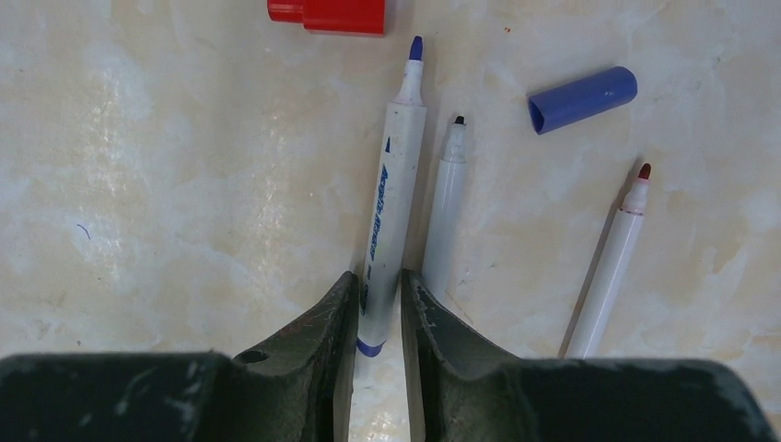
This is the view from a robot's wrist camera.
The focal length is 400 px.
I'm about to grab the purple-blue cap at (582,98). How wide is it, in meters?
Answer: About 0.012 m across.
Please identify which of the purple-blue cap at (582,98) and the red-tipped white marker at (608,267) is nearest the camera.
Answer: Pretty sure it's the purple-blue cap.
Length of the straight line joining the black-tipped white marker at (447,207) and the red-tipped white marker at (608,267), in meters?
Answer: ~0.064 m
